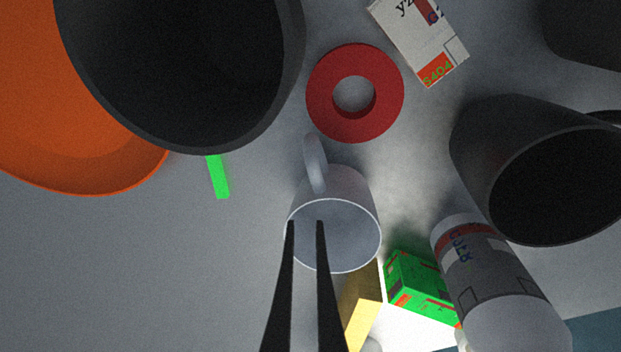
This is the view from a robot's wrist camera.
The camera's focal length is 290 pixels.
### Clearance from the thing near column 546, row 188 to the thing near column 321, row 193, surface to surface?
6.5cm

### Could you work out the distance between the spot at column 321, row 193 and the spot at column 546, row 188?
16.8cm

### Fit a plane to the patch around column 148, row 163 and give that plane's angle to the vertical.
63 deg

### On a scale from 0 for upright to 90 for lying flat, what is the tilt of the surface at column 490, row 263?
0 deg

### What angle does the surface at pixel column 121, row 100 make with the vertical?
0 deg

